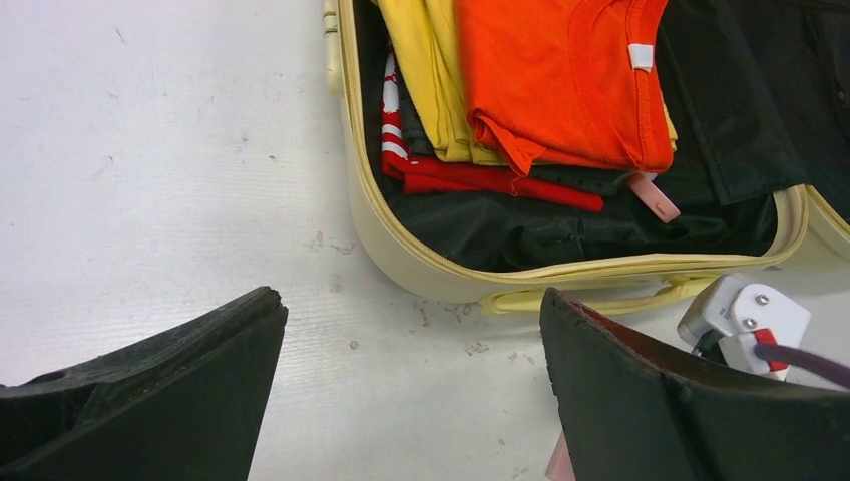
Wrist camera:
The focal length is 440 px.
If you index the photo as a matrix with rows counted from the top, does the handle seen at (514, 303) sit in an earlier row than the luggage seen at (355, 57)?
no

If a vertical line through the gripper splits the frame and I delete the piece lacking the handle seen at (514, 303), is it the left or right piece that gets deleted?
left

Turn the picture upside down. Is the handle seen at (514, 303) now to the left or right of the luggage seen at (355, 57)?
left

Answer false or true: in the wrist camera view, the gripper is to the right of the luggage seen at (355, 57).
true

